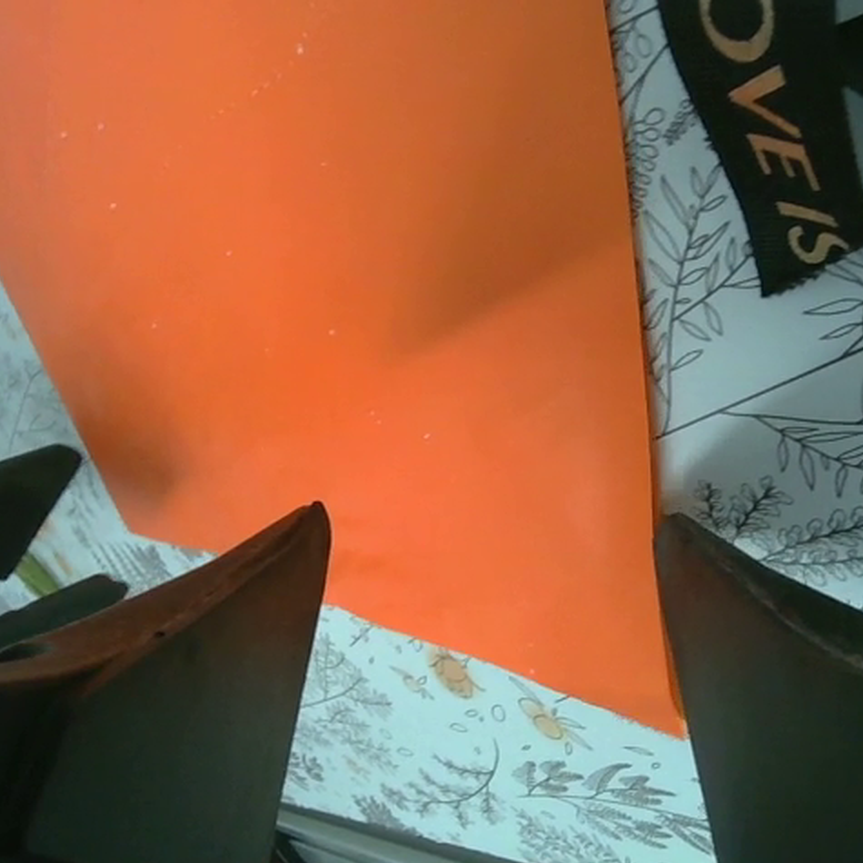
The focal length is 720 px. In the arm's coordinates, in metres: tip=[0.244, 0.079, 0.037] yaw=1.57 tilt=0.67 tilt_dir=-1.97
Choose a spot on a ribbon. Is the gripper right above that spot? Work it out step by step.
Ribbon: pixel (767, 137)
Going straight down, the gripper lands at: (554, 465)
Error right in the picture ≈ 0.033 m
Error up in the picture ≈ 0.077 m
Picture right, in the arm's axes = (cos(yaw), sin(yaw)) = (cos(1.57), sin(1.57)) = (0.001, 1.000)
Picture up, in the arm's axes = (-sin(yaw), cos(yaw)) = (-1.000, 0.001)
Move = error right × picture right + error up × picture up = 0.033 × (0.001, 1.000) + 0.077 × (-1.000, 0.001) = (-0.077, 0.033) m
Target = tip + move = (0.244, 0.079) + (-0.077, 0.033) = (0.167, 0.112) m
Length of the move = √((-0.077)² + 0.033²) = 0.084 m
Lined up (within 0.02 m)? 0.084 ≥ 0.02, so no
